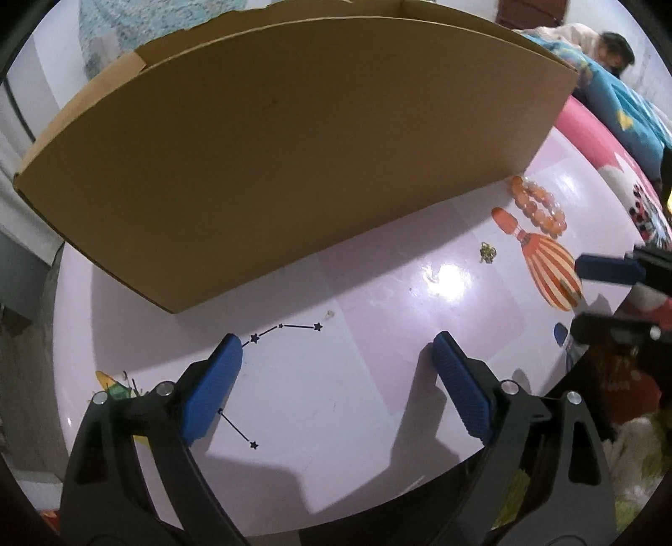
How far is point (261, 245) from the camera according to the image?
109 millimetres

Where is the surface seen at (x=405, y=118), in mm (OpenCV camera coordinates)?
(24, -53, 79)

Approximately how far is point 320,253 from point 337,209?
3.4 centimetres

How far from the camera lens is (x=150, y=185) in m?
0.057

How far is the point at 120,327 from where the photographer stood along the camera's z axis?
116 millimetres

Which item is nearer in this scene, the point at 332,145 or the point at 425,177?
the point at 332,145

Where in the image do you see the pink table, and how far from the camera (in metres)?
(336,399), 0.106 metres

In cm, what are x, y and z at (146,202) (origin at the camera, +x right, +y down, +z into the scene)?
(-5.8, -2.0, 6.1)

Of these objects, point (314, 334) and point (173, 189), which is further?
point (314, 334)

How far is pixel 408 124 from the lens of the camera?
3.25 inches

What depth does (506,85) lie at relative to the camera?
75 millimetres

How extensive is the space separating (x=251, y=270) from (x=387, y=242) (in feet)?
0.247

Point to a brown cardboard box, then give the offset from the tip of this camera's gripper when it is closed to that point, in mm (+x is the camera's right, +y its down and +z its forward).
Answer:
(294, 160), offset (-14, -69, -53)

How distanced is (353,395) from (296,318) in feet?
0.152

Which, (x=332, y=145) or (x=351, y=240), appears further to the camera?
(x=351, y=240)

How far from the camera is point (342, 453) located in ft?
0.310

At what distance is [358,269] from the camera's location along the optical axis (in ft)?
0.445

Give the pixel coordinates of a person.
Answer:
(605,46)

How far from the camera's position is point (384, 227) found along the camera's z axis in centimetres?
14.7

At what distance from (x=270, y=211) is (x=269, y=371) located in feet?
0.238
